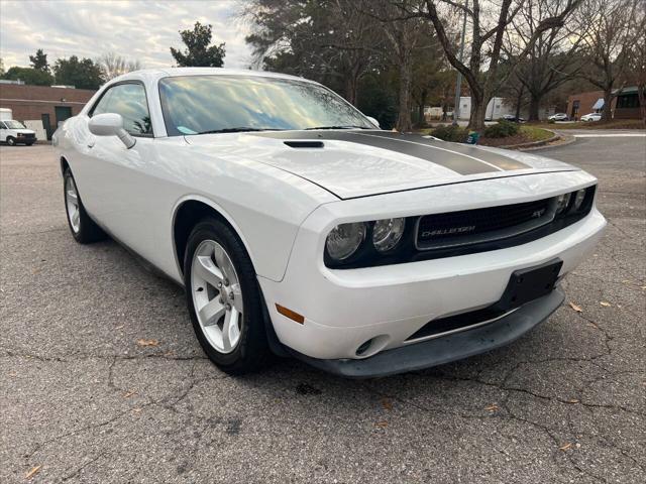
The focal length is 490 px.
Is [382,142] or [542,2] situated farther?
[542,2]

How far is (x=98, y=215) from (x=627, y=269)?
14.2 ft

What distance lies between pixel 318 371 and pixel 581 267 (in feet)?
9.00

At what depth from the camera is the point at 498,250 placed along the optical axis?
208 centimetres

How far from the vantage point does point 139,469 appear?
1825 millimetres

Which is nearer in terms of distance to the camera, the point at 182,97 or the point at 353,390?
the point at 353,390

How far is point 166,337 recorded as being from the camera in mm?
2848

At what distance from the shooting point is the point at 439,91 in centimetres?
4869

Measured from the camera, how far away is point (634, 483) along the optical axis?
5.79ft

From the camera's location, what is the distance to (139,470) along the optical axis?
182 cm

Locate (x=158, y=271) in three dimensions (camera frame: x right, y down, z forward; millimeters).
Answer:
(-1039, 189, 3100)

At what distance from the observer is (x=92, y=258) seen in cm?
430

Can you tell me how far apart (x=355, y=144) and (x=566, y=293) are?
2025mm

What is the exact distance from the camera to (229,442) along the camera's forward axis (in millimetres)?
1967

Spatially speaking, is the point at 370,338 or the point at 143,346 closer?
the point at 370,338

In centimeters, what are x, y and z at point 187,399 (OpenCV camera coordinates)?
(-62, 73, 225)

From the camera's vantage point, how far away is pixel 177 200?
251 centimetres

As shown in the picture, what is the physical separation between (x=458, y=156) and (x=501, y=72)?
1496 inches

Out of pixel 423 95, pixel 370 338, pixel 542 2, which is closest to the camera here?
pixel 370 338

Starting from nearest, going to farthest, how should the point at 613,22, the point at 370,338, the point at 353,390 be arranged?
the point at 370,338, the point at 353,390, the point at 613,22

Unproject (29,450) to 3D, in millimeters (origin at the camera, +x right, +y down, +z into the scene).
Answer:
(-1148, 816, 1916)

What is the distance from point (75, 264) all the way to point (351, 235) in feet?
10.5

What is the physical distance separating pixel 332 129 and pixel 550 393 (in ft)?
6.71
